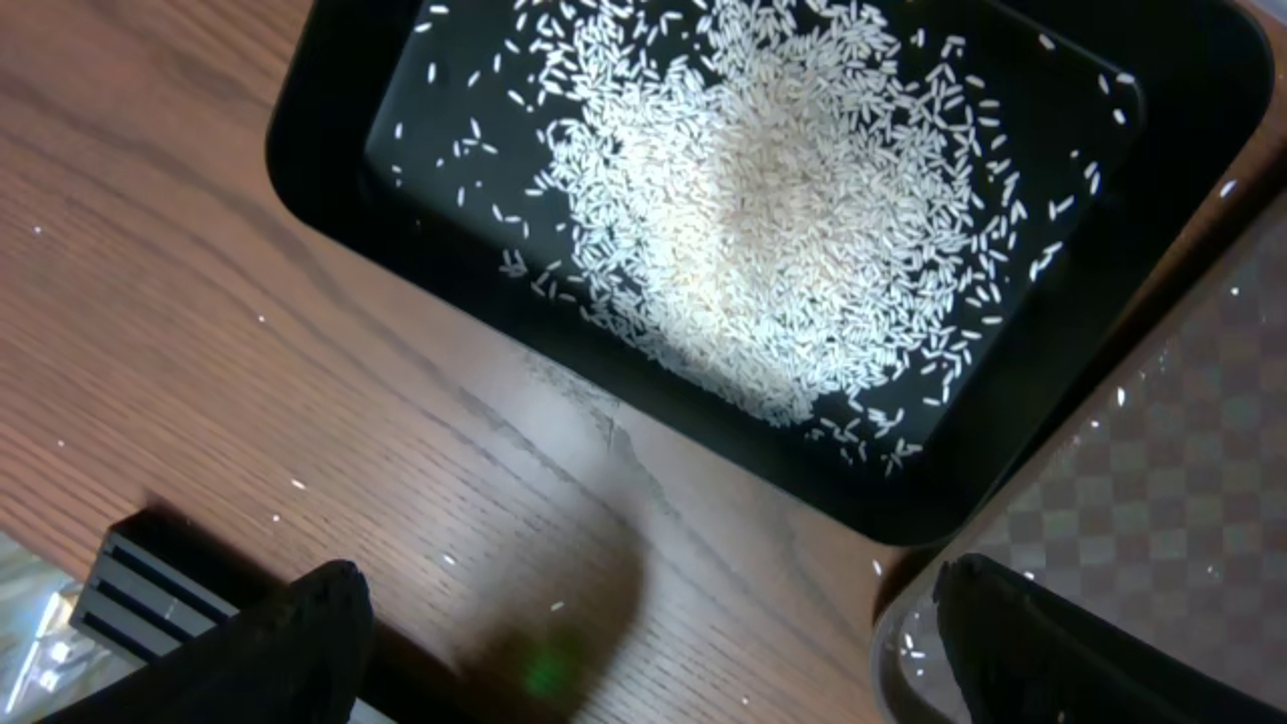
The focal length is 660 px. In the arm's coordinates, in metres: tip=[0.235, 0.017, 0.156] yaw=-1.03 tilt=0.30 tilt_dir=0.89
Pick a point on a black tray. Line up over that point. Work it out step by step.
Black tray: at (1187, 43)
Where the gripper would land: (689, 376)
Error right in the image ≈ 0.147 m
Error up in the image ≈ 0.111 m
Image right, in the arm's axes = (cos(yaw), sin(yaw)) = (cos(-1.03), sin(-1.03)) = (0.515, -0.857)
Image up, in the arm's axes = (-sin(yaw), cos(yaw)) = (0.857, 0.515)
Move = error right × image right + error up × image up = 0.147 × (0.515, -0.857) + 0.111 × (0.857, 0.515) = (0.171, -0.069) m
Target = tip + move = (0.235, 0.017) + (0.171, -0.069) = (0.406, -0.052) m
Length of the move = √(0.171² + (-0.069)²) = 0.184 m
Lined up already (within 0.02 m)? 0.184 ≥ 0.02, so no
